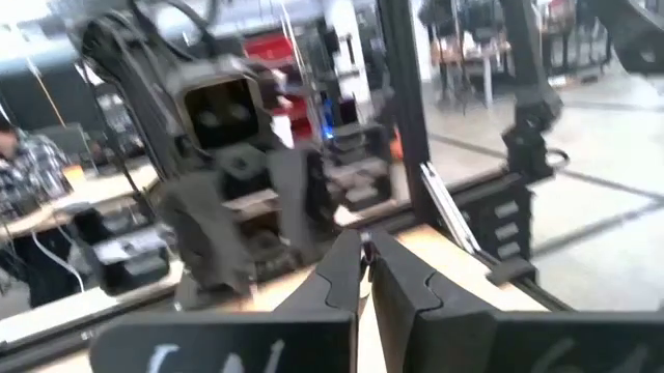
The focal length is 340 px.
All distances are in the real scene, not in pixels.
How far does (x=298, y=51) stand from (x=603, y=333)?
12.768 feet

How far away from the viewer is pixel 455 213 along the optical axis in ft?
1.688

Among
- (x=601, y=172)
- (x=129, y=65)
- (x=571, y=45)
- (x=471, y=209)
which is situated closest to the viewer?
(x=129, y=65)

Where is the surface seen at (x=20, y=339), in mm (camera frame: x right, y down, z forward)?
(-475, 227, 505)

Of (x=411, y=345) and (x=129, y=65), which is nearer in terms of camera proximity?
(x=411, y=345)

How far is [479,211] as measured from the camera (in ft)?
1.963

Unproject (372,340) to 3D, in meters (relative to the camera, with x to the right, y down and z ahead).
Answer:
(0.043, 0.170, 0.377)

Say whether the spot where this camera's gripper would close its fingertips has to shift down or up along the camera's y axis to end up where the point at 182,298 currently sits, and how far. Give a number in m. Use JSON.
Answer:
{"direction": "down", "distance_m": 0.144}

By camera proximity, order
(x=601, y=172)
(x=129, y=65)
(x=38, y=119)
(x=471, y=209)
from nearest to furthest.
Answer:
(x=129, y=65), (x=471, y=209), (x=601, y=172), (x=38, y=119)

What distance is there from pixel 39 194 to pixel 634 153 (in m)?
3.859

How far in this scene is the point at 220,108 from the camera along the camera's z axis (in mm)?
206

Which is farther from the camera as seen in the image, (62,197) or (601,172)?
(601,172)

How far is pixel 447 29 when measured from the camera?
4461 millimetres

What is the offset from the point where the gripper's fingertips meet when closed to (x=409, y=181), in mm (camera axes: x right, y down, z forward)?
(117, -32, 466)

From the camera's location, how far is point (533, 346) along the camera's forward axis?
0.114ft

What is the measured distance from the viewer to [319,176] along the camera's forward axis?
20.6cm

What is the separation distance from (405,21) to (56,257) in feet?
6.302

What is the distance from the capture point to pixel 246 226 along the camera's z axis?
208 millimetres

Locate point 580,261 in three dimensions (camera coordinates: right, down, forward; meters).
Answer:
(1.182, 0.347, 1.600)

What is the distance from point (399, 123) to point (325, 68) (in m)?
3.318

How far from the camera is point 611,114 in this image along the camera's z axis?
339.4 centimetres

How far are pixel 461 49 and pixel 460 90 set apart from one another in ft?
1.754

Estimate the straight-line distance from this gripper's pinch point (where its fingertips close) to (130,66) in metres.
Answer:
0.358

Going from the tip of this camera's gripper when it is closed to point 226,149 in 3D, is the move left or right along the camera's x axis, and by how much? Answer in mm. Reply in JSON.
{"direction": "left", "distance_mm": 78}

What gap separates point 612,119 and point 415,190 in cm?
381.1

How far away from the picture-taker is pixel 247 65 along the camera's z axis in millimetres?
202

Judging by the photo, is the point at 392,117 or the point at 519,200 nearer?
the point at 392,117
